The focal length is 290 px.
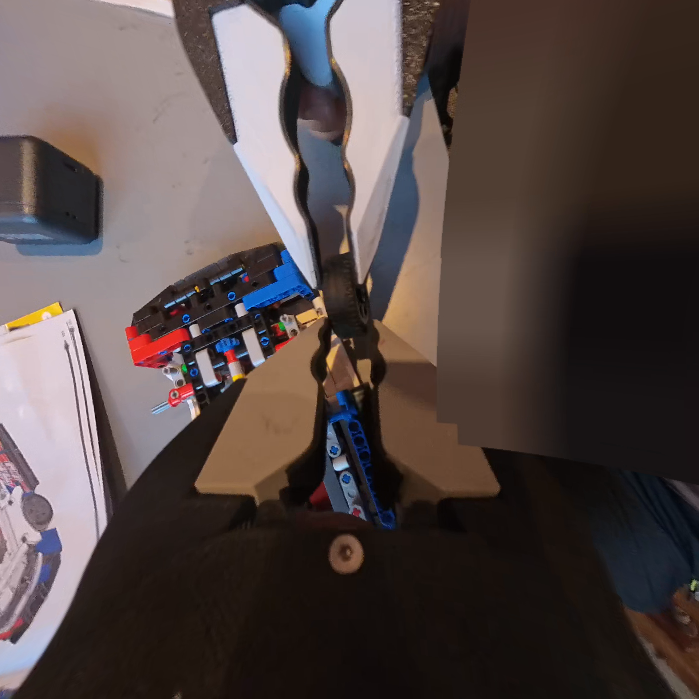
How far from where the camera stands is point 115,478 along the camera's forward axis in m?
0.24

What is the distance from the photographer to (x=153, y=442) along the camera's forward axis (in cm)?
23.5

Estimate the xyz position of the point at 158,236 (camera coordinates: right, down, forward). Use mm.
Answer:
(-152, -90, 233)

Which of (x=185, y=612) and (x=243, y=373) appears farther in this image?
(x=243, y=373)

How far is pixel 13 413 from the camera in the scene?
0.783 ft

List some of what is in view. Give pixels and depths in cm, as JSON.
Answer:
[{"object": "blue beam", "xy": [359, 450], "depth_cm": 15.5}, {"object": "dark grey box", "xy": [45, 193], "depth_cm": 19.7}, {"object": "wheel", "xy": [346, 299], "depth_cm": 12.8}]

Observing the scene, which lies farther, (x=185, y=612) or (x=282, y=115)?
(x=282, y=115)

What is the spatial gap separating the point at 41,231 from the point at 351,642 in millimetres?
298

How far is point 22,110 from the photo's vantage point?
242mm

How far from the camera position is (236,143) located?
11.5 cm

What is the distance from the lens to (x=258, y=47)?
106mm

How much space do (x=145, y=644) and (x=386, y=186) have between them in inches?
5.44

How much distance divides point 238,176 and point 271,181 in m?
0.14

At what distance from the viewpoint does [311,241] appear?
0.403 ft

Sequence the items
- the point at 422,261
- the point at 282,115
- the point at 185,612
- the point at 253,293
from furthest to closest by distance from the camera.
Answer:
the point at 422,261, the point at 253,293, the point at 282,115, the point at 185,612

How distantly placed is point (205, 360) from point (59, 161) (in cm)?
18.2

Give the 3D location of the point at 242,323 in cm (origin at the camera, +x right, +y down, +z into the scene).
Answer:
(-6.5, -1.5, 17.7)

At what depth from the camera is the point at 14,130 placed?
24.2 centimetres
